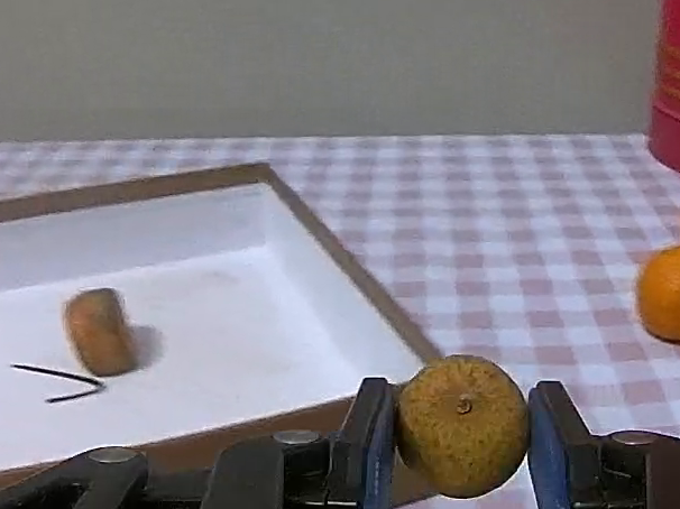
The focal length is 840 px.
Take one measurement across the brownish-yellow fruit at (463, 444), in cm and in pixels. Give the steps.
Actual span ≈ 2.6 cm
Edges: (460, 355), (465, 497)
Apparent span = √((465 − 460)² + (497 − 355)²) = 142 px
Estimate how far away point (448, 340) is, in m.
0.348
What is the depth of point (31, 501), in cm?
8.3
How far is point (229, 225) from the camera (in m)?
0.409
